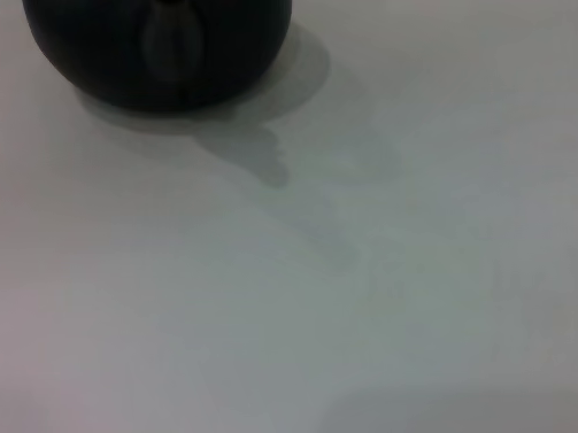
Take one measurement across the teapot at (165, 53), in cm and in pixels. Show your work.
Physical size ≈ 11.3 cm
Edge pixels: (44, 53), (277, 53)
Apparent size = 277 − 44 = 233 px
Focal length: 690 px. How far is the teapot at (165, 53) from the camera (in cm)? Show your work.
Distance = focal length × physical size / apparent size = 690 × 11.3 / 233 = 33.5 cm
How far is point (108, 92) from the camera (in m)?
0.34
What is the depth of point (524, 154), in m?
0.34
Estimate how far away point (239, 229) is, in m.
0.30
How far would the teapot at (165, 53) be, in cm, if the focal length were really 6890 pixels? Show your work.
Distance = focal length × physical size / apparent size = 6890 × 11.3 / 233 = 334.2 cm
